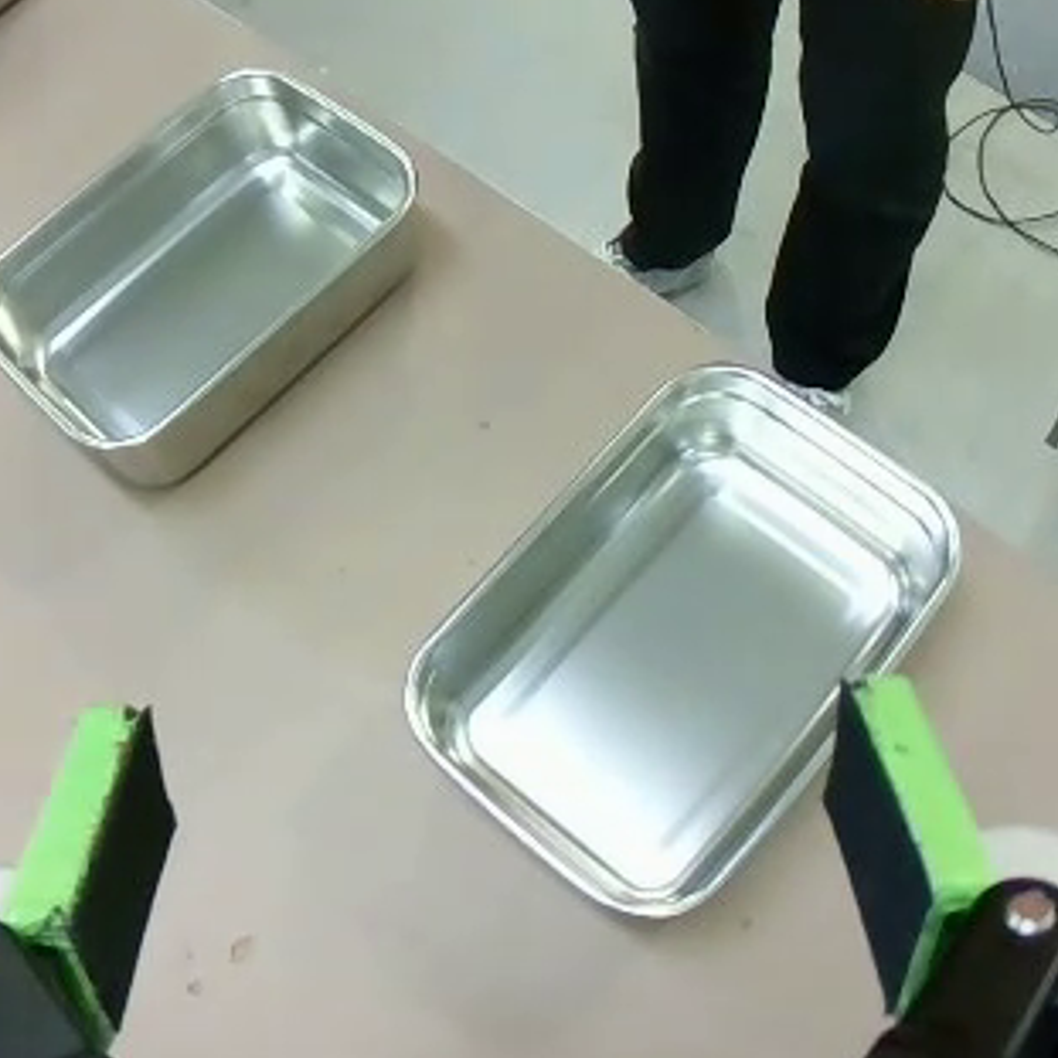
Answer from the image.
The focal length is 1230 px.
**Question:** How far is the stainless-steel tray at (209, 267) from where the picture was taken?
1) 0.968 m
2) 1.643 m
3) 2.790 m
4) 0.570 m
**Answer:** 4) 0.570 m

